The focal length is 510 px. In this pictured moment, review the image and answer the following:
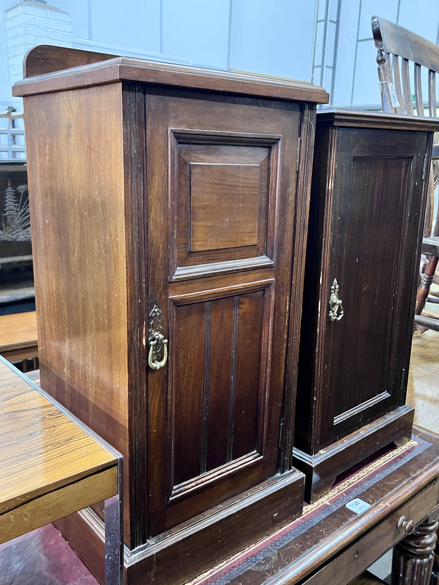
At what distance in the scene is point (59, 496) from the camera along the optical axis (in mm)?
693

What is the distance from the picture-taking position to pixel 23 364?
2349 millimetres

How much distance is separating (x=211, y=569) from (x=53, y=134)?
89 centimetres

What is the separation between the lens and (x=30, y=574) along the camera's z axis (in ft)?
3.32

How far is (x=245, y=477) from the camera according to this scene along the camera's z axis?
1066 millimetres

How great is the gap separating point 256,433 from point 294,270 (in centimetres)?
35

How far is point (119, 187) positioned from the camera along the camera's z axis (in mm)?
756

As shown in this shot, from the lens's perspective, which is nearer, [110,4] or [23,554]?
[23,554]

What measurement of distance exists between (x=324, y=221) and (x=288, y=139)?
0.21 metres

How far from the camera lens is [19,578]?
39.5 inches

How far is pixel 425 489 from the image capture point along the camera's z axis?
1.43 metres

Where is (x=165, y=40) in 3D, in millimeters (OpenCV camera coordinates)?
(-497, -2333, 4697)

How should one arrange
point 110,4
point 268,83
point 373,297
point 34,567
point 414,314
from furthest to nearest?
point 110,4
point 414,314
point 373,297
point 34,567
point 268,83

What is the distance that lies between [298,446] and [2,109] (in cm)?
381

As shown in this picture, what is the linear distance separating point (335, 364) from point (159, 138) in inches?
28.1

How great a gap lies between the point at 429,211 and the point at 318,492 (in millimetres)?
1237

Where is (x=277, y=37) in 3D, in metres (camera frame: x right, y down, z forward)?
(0.67, -2.92, 5.82)

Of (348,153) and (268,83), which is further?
(348,153)

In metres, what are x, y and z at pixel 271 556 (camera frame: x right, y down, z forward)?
(0.11, 0.55, 1.06)

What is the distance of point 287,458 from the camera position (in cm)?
114

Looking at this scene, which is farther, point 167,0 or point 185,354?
point 167,0

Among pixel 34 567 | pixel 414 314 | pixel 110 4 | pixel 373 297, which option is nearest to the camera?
pixel 34 567

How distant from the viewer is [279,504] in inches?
44.1
